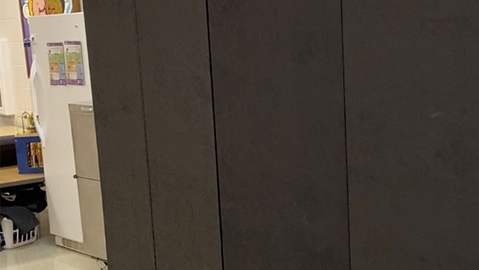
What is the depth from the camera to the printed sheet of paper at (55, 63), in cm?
600.0
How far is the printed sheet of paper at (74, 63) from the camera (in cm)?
583.2
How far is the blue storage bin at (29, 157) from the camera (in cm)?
668.4
